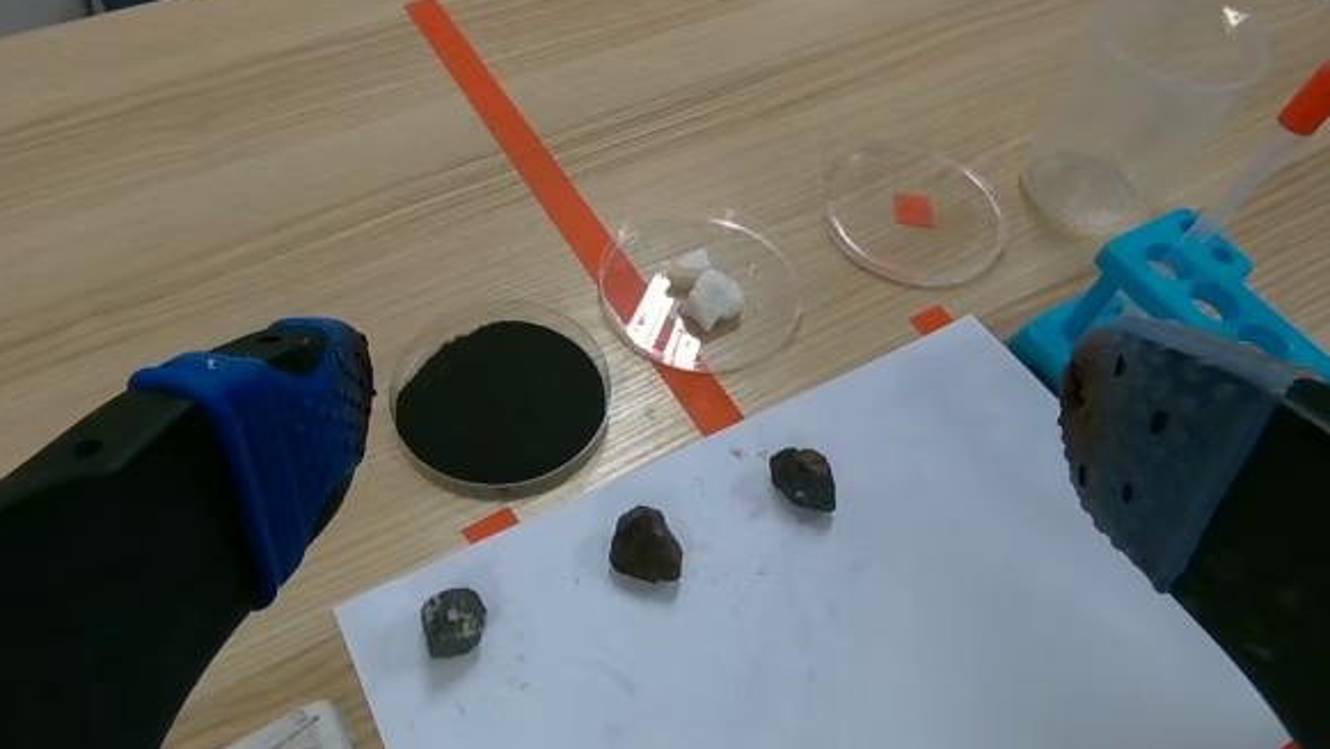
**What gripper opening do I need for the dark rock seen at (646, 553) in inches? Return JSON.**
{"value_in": 1.0}

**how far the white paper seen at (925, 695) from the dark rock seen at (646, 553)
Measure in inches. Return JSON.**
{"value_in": 4.3}

